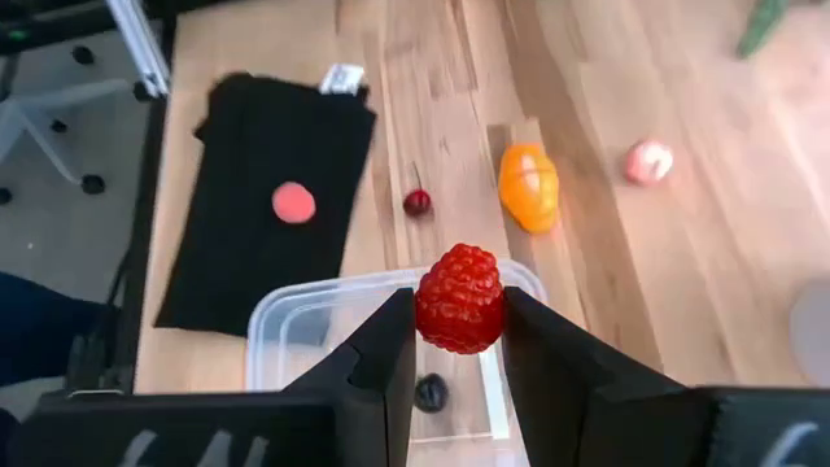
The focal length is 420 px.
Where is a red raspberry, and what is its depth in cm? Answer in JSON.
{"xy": [457, 299], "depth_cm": 10.0}
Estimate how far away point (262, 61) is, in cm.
44.0
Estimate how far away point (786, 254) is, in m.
0.299
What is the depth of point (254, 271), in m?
0.344
